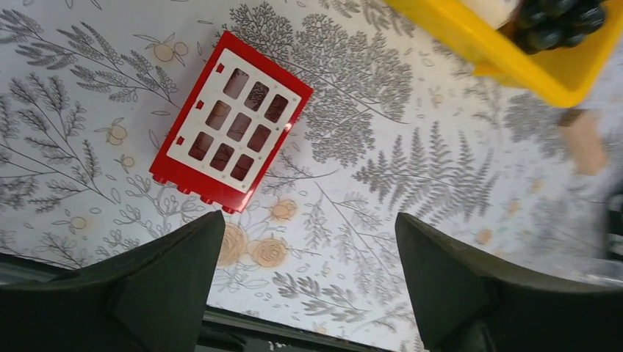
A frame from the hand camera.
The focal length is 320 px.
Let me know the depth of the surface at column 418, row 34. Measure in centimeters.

24.8

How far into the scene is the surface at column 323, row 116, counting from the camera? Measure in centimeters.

24.5

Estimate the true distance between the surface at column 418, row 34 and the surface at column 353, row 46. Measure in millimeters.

57

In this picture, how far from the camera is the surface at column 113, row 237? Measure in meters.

0.225

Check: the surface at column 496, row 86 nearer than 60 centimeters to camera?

Yes

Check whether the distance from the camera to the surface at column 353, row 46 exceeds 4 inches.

Yes

